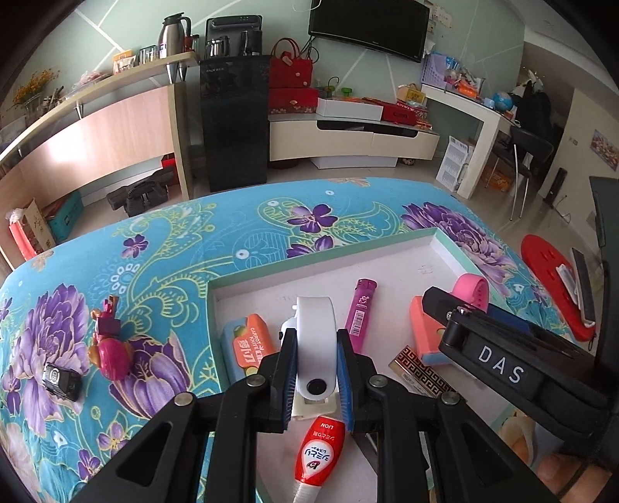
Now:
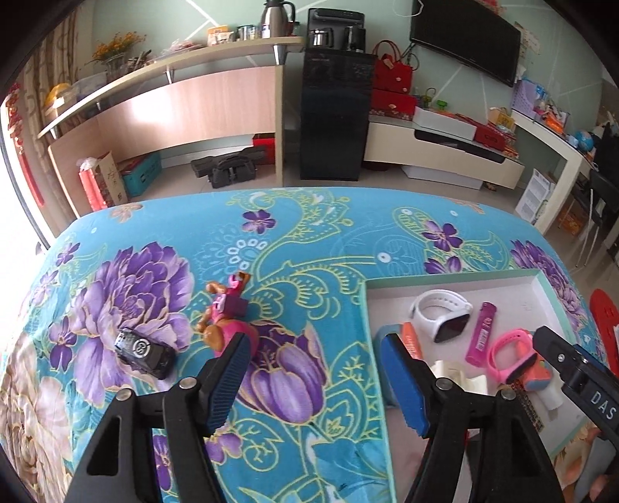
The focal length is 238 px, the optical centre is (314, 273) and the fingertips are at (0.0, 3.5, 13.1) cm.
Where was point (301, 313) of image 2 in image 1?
[166, 323]
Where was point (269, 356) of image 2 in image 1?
[144, 366]
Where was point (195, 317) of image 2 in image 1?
[90, 343]
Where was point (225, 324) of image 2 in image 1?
[102, 343]
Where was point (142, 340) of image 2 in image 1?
[54, 369]
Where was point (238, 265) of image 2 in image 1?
[118, 290]
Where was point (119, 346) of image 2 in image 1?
[44, 379]
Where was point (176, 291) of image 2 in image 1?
[77, 323]
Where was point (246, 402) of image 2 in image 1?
[132, 410]
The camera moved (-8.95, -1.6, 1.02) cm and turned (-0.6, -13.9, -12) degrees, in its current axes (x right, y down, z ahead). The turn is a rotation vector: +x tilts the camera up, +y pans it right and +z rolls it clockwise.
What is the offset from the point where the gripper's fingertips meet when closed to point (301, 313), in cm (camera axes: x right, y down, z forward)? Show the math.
In image 1: (166, 323)
Lens distortion: too large to triangulate
Estimated depth ~ 21.9 cm
Right of the camera = (x - centre x) * depth / focal length = (301 - 314) * 21.9 / 238 = -1.2 cm
Down from the camera = (y - centre y) * depth / focal length = (313 - 273) * 21.9 / 238 = 3.7 cm
From the fingertips = (right, down, depth) - fingertips = (-1.2, 3.7, 21.9) - (0.0, 3.5, 13.1) = (-1.2, 0.2, 8.8) cm
Is that point where the fingertips would close? no
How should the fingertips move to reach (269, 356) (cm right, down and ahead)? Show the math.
In image 1: (144, 366)
Lens distortion: too large to triangulate
Estimated depth ~ 19.2 cm
Right of the camera ~ -3.8 cm
Down from the camera ~ 7.1 cm
From the fingertips = (right, down, depth) - fingertips = (-3.8, 7.1, 19.2) - (0.0, 3.5, 13.1) = (-3.8, 3.6, 6.1) cm
Is that point where the fingertips would close? no
